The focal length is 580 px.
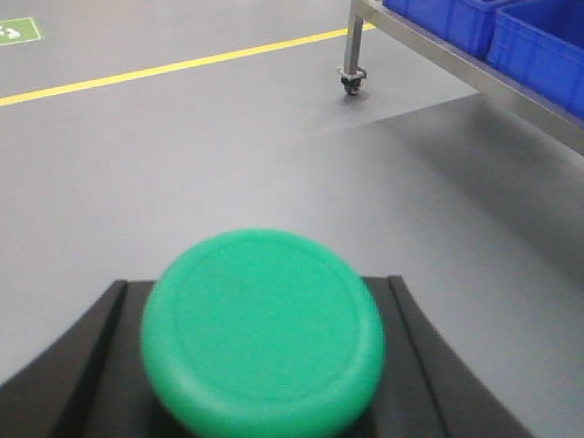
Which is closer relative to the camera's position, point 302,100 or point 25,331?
point 25,331

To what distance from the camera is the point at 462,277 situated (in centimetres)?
150.9

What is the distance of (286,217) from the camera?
1.64 m

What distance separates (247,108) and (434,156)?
0.68m

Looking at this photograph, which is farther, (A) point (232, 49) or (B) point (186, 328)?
(A) point (232, 49)

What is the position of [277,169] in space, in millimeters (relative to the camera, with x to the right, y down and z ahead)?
(-45, -154, 1808)

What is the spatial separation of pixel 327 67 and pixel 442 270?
3.760 ft

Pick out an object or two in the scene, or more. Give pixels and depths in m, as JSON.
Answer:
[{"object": "green button", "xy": [262, 338], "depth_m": 0.091}]

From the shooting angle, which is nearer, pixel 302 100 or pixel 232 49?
pixel 302 100

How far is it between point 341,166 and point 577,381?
33.80 inches

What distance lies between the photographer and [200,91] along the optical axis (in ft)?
7.10

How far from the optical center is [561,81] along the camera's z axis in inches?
54.44

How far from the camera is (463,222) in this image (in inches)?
65.65

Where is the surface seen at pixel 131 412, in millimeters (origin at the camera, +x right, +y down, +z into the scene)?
(-25, 30, 91)

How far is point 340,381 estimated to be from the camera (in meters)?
0.09

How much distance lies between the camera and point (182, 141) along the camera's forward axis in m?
1.90

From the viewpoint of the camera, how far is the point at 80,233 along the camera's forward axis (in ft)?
5.11

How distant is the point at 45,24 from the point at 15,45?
235 millimetres
